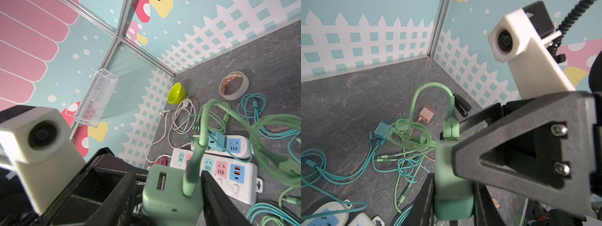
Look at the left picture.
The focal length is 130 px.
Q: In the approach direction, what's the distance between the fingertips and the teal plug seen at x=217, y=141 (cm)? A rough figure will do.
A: 20 centimeters
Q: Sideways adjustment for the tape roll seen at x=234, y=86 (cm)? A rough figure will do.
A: 23 centimeters to the right
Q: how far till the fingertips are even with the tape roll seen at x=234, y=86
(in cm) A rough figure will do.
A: 36 centimeters
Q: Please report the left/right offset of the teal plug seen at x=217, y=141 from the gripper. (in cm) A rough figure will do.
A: 12 centimeters to the right
